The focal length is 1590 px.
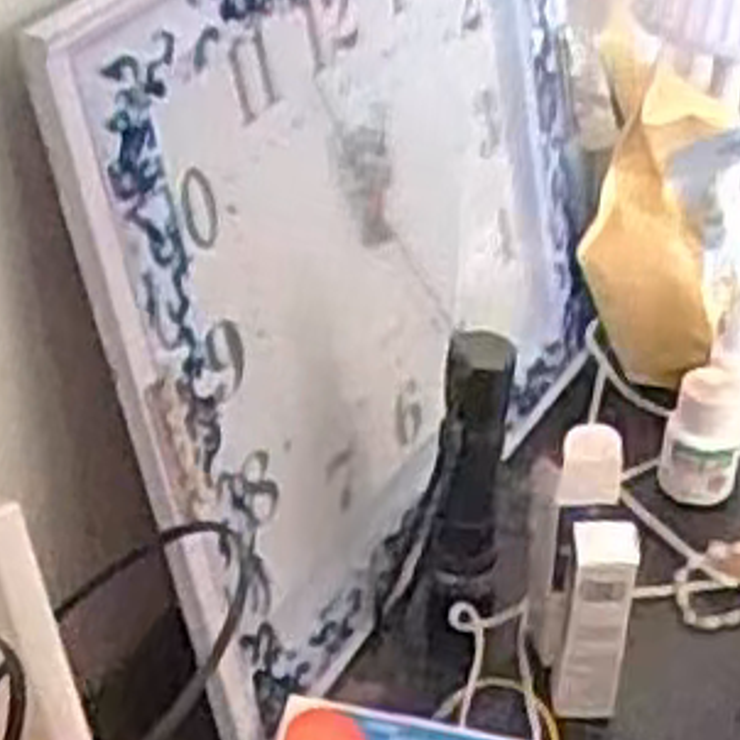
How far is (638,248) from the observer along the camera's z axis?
0.89 meters

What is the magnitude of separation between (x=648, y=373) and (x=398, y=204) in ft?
0.74

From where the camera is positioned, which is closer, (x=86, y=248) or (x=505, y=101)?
(x=86, y=248)

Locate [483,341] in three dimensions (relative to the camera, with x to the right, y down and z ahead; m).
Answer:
(0.047, -0.011, 0.656)

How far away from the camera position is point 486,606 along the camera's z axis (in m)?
0.70

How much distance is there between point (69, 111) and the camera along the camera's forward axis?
51.7cm

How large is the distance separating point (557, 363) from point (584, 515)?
235 millimetres

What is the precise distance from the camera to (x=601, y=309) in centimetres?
89.7

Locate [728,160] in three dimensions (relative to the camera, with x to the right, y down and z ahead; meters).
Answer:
(0.191, -0.111, 0.859)

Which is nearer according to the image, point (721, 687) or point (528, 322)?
point (721, 687)

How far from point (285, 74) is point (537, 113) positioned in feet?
0.79

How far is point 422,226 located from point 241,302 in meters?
0.15

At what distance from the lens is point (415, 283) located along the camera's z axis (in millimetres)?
759

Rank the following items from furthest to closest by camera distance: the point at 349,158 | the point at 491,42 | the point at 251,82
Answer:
the point at 491,42 → the point at 349,158 → the point at 251,82

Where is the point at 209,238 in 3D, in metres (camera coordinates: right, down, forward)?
(-0.062, -0.050, 0.618)

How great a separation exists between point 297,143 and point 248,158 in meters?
0.04

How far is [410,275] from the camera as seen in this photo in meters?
0.76

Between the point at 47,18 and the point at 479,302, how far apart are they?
0.37 m

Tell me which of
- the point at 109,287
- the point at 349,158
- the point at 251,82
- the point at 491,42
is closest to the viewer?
the point at 109,287

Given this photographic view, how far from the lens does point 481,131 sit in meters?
0.82

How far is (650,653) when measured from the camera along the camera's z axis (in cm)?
72.9

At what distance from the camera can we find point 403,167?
29.35 inches
